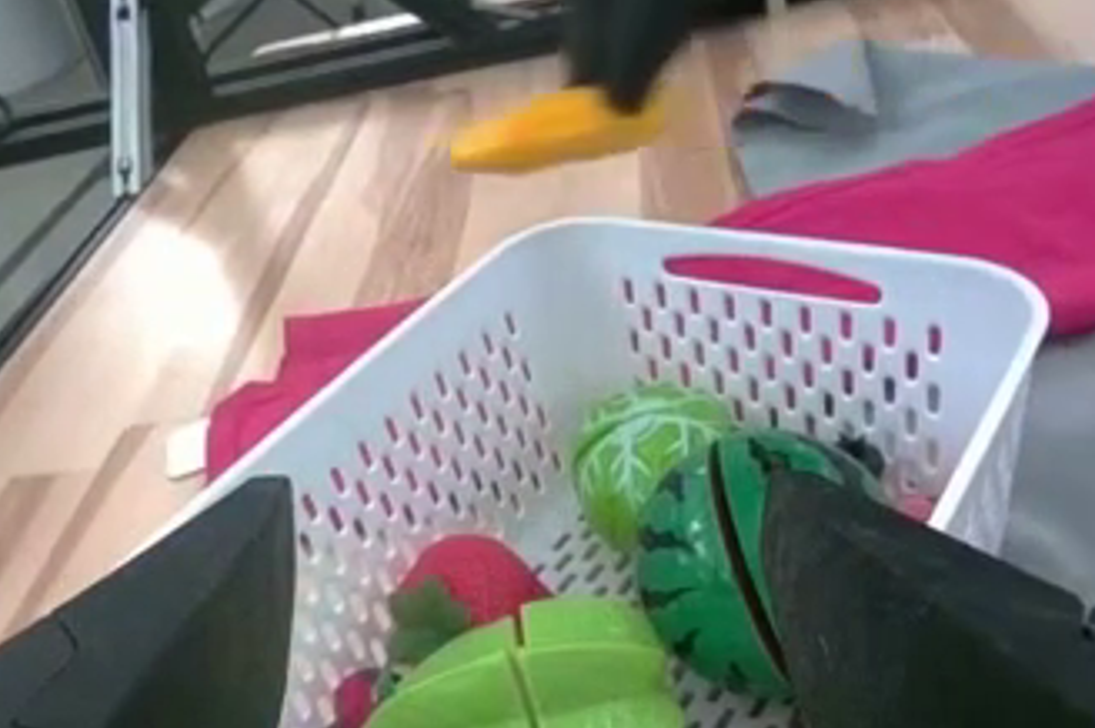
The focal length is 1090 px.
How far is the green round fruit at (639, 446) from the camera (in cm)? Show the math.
Physical size ≈ 4.3 cm
Endpoints: (585, 513), (686, 388)
Size in pixels = √((686 − 585)² + (513 − 388)²) = 161 px
Distance from the camera = focal length × physical size / size in pixels = 1090 × 4.3 / 161 = 29.1 cm
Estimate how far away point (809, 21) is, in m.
0.66
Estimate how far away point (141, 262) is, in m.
0.61
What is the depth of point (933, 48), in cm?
57.8
